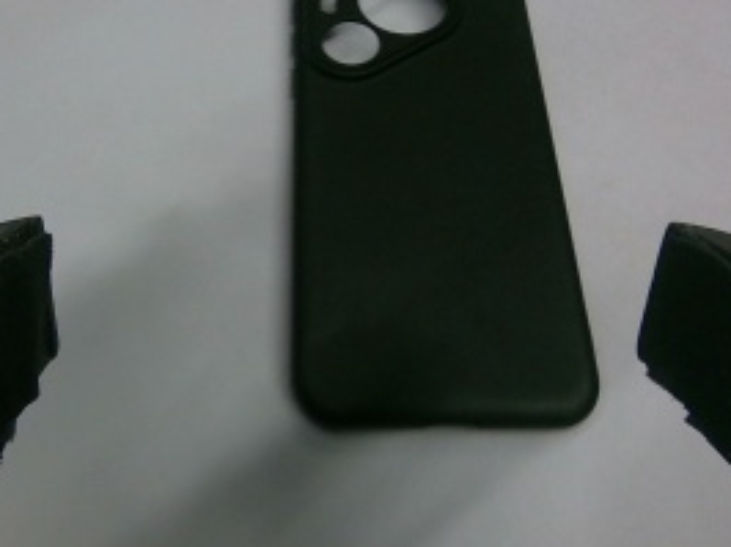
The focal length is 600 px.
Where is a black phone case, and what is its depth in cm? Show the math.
Pixel: (430, 185)
Endpoints: (295, 178), (559, 178)
Size in pixels = 559 - 295 = 264 px
Physical size ≈ 7.6 cm
Distance from the camera = focal length · physical size / size in pixels = 600 · 7.6 / 264 = 17.3 cm
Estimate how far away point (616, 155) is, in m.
0.185
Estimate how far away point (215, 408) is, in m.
0.156
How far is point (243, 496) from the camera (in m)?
0.148
